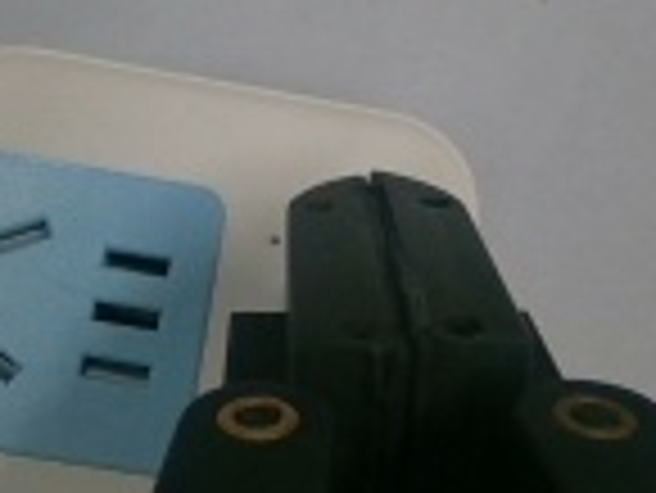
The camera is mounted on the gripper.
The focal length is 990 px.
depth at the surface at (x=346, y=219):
3.7 in.
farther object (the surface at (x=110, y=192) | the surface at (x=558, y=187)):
The surface at (x=558, y=187).
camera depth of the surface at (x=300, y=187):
4.9 in.
